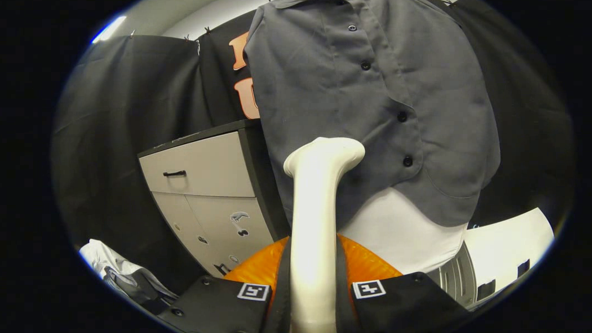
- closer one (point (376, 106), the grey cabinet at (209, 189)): point (376, 106)
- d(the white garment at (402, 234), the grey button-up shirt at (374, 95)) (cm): 27
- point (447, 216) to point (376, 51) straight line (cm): 35
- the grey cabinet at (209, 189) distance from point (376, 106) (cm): 42
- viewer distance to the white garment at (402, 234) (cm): 26
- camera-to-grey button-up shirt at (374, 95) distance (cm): 23
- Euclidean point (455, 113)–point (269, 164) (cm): 36
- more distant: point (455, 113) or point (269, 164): point (269, 164)
